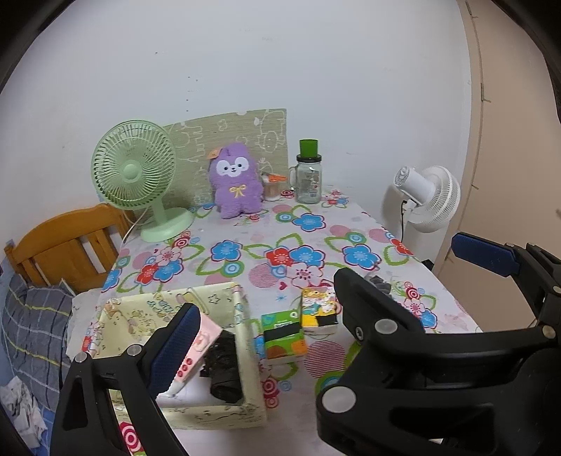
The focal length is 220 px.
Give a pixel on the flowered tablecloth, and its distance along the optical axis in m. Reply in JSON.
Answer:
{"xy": [316, 224], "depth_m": 0.544}

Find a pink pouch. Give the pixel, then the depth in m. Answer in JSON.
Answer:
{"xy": [200, 351], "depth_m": 0.225}

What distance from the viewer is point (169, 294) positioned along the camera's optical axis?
240mm

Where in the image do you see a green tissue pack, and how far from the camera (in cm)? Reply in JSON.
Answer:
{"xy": [283, 337], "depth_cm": 26.9}

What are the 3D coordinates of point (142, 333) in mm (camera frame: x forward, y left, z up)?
(261, 215, -136)

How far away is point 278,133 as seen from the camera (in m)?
0.637

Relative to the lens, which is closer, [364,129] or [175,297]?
[175,297]

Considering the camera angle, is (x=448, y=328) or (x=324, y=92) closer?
(x=448, y=328)

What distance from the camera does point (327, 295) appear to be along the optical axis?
1.066 ft

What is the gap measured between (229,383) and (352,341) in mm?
179

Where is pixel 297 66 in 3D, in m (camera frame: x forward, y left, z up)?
(0.512, -0.049, 0.567)

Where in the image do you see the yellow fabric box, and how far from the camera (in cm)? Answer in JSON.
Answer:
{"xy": [245, 351], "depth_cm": 18.2}

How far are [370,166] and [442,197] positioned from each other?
321 millimetres

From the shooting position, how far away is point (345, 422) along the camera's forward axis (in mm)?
32

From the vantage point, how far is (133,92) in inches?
16.19

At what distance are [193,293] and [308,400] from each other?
19.5cm

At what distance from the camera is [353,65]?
0.532 metres

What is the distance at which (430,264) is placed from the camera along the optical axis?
1.318 metres

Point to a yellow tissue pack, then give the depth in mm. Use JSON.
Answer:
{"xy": [320, 310], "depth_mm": 304}

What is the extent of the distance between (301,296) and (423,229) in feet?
2.209

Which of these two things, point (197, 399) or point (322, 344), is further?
point (322, 344)

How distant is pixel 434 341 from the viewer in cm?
4.4
